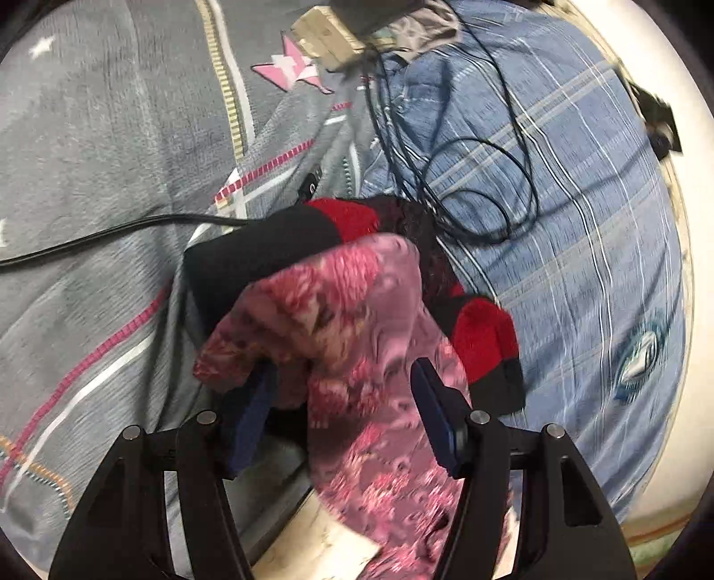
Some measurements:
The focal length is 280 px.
What depth would a depth sensor at the camera report for the blue plaid bedcover near (x=558, y=201)?
A) 7.1 inches B) 4.8 inches C) 10.5 inches
A
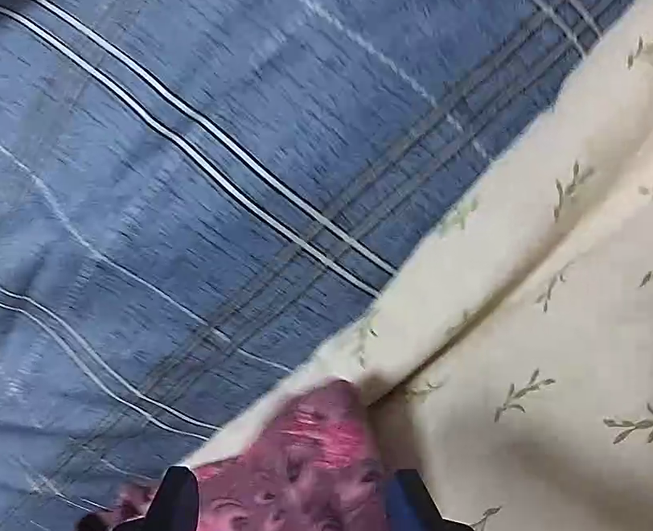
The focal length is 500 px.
What depth would a depth sensor at the camera report for the spot at (x=336, y=158)?
A) 11.7 inches B) 8.2 inches
B
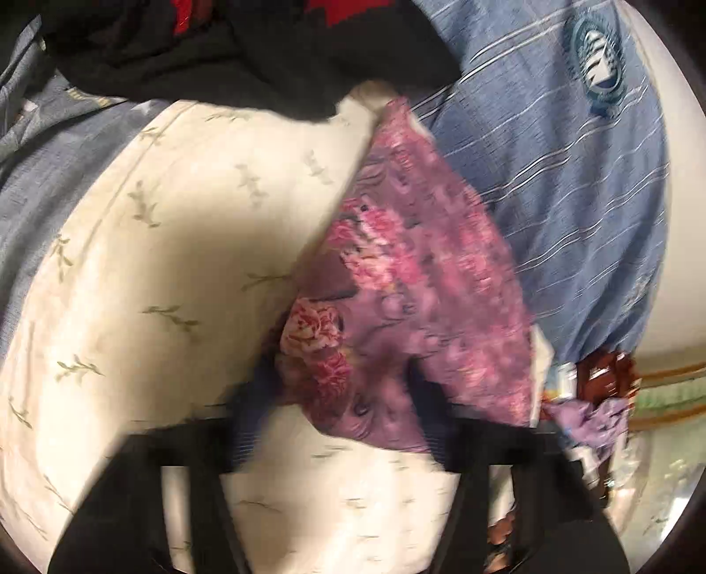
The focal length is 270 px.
What depth would a depth sensor at the camera report for the cream leaf-print sheet near (x=177, y=247)?
A) 3.4 inches B) 5.0 inches
B
